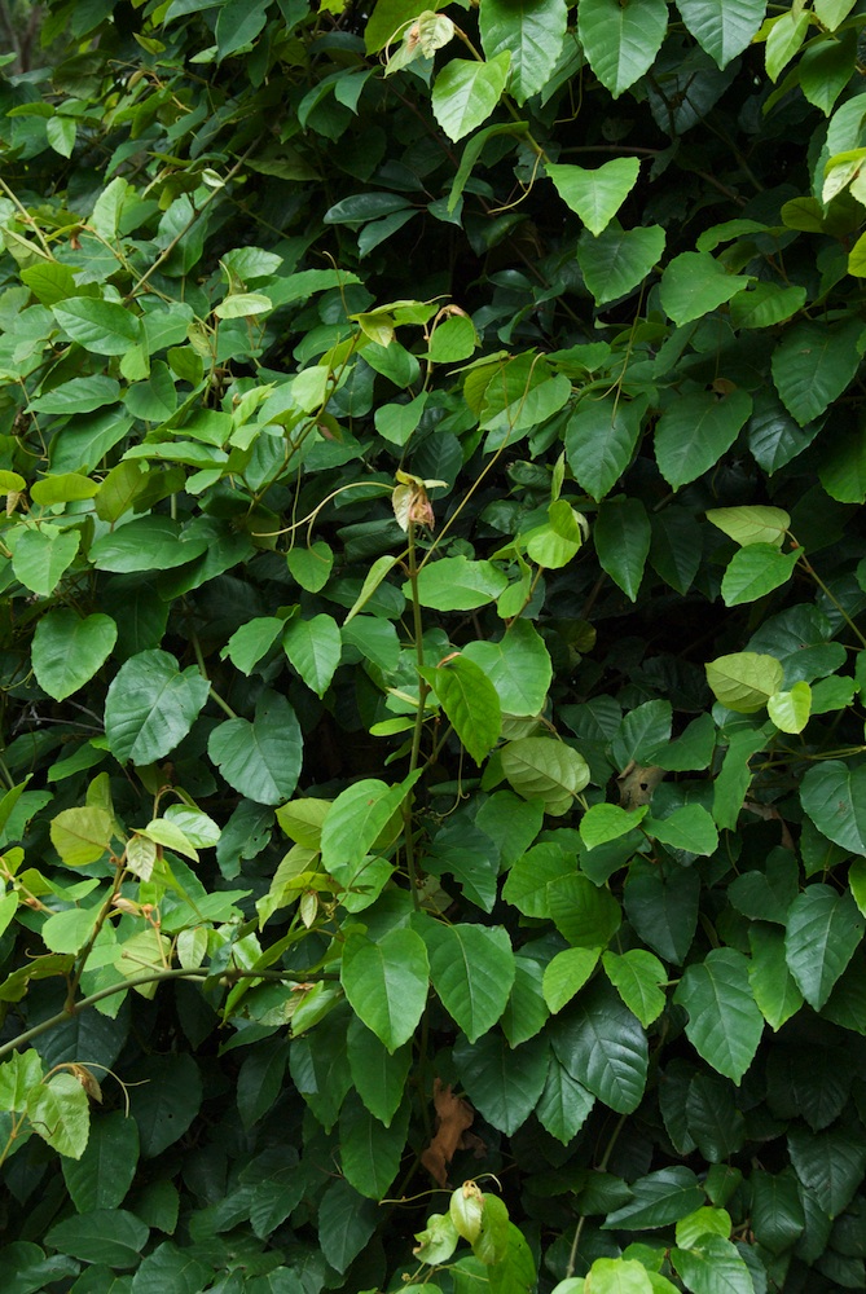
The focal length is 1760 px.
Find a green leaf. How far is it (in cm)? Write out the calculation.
Location: (603, 1047)
Edge pixels: (581, 995), (631, 1112)
Size in the image = sqrt((631 - 581)^2 + (1112 - 995)^2) = 127 px
Real size: about 9.5 cm
Depth = focal length * real size / size in the image = 1760 * 9.5 / 127 = 131.7 cm
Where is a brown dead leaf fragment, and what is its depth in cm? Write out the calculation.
Location: (447, 1131)
Edge pixels: (438, 1184), (449, 1086)
Size in the image = sqrt((449 - 438)^2 + (1184 - 1086)^2) = 99 px
Real size: about 7.8 cm
Depth = focal length * real size / size in the image = 1760 * 7.8 / 99 = 138.7 cm
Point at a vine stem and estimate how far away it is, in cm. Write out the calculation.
Location: (421, 708)
Edge pixels: (413, 522), (413, 902)
Size in the image = 902 - 522 = 380 px
Real size: about 27.9 cm
Depth = focal length * real size / size in the image = 1760 * 27.9 / 380 = 129.2 cm
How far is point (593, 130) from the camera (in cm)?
160.2
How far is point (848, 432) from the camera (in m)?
1.378
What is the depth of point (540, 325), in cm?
162.1
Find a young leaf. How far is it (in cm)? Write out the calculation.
Location: (721, 1011)
Edge pixels: (711, 951), (735, 1082)
Size in the image = sqrt((735 - 711)^2 + (1082 - 951)^2) = 133 px
Real size: about 9.8 cm
Depth = focal length * real size / size in the image = 1760 * 9.8 / 133 = 129.7 cm
